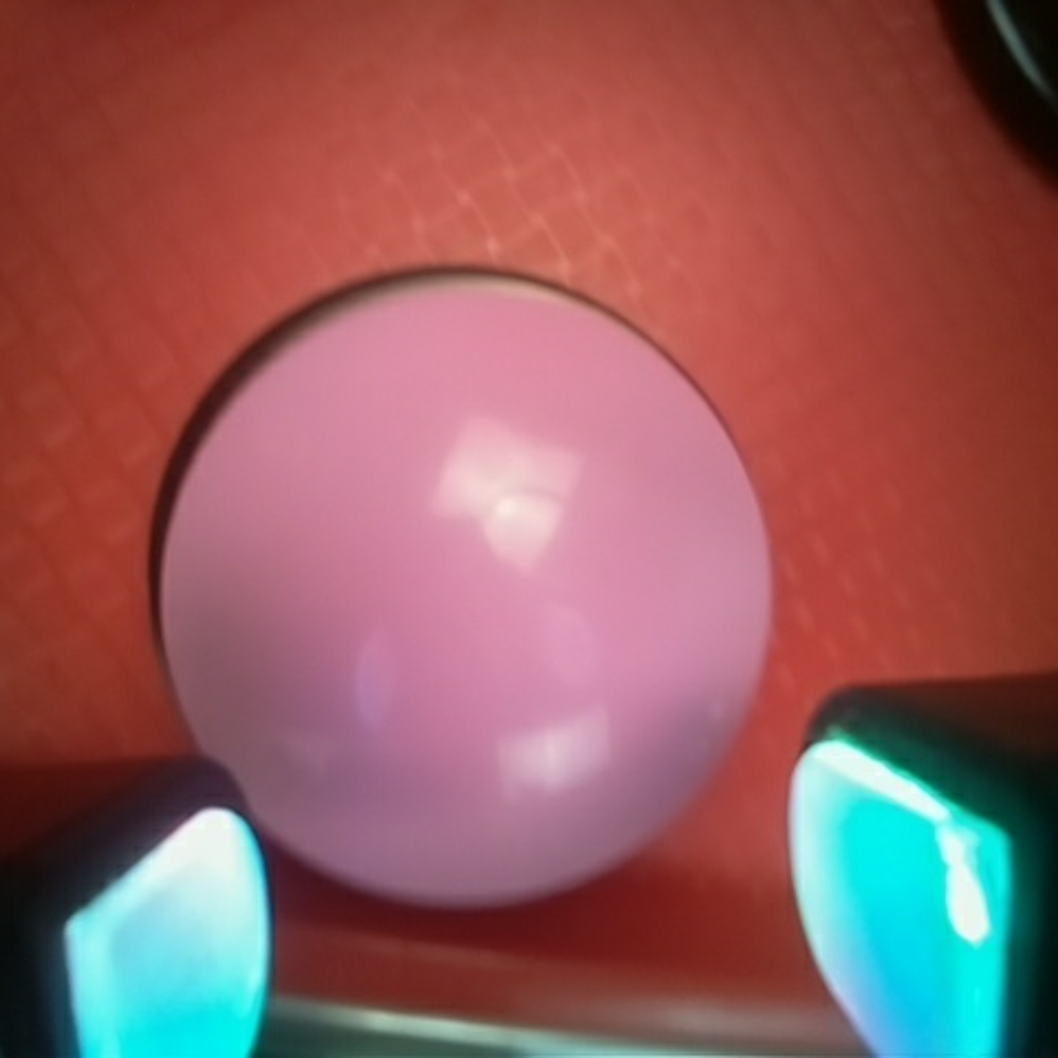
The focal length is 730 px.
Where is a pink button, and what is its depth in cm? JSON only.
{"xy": [466, 563], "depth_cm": 7.9}
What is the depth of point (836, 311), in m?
0.123
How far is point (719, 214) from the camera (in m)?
0.118
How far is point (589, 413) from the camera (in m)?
0.081
